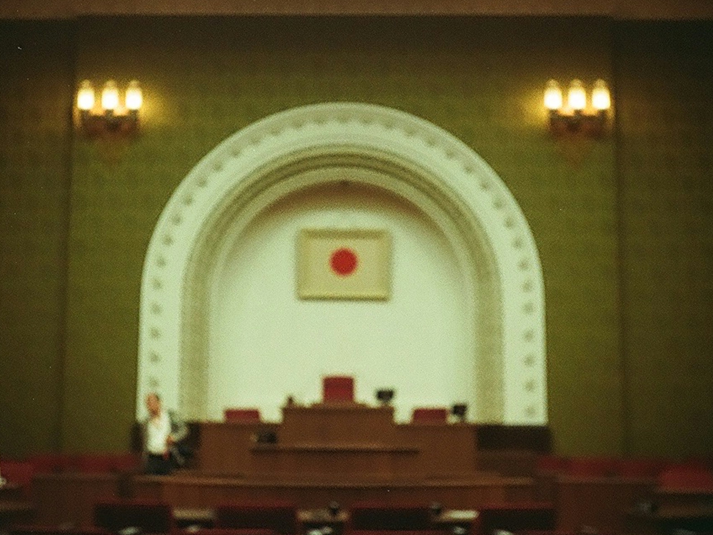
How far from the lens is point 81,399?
12678 millimetres

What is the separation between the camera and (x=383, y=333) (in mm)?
13788

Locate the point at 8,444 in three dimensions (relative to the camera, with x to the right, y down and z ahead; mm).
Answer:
(-4521, 2303, 12736)

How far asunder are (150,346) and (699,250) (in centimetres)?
735

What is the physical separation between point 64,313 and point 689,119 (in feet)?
28.7

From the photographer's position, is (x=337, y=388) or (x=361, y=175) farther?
(x=361, y=175)

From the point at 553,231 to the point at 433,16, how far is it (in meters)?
3.37

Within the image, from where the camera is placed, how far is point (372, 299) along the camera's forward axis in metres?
13.8

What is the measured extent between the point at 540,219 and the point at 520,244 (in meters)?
0.42

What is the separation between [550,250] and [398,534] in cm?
853

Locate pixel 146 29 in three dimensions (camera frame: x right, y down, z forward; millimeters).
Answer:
(-2854, -3234, 13382)

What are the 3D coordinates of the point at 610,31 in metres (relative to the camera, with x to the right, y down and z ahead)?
(3.47, -3.22, 13.48)

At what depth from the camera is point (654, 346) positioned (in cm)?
1298

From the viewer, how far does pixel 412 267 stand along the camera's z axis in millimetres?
13961

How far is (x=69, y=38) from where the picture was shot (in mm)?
13552

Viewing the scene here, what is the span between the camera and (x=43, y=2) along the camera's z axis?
1356 centimetres

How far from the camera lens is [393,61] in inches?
525

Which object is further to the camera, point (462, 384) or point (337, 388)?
point (462, 384)

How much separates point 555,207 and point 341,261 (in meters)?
3.04

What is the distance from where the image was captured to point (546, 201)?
13.1m

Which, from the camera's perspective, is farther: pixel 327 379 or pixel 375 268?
pixel 375 268
